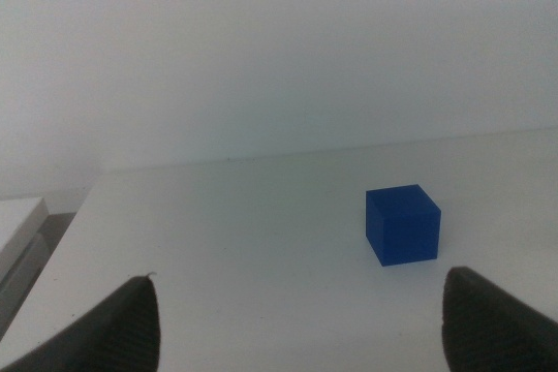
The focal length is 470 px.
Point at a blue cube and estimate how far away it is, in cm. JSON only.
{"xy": [403, 213], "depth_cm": 39.0}
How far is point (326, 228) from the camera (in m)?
0.472
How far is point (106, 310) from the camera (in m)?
0.096
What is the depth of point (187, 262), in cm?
43.9
